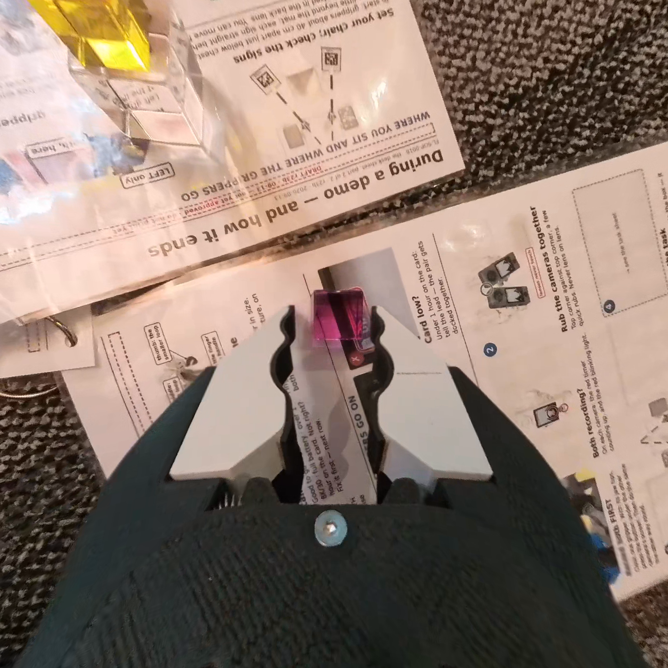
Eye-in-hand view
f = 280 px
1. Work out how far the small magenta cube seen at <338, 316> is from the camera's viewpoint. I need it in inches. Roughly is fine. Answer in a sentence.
The camera depth at the small magenta cube seen at <338, 316> is 6 inches.
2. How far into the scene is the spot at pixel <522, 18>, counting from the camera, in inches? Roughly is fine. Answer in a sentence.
Looking through the camera, the spot at pixel <522, 18> is about 7 inches away.
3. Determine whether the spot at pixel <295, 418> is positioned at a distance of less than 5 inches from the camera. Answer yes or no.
no
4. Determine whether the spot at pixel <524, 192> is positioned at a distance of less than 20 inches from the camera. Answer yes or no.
yes
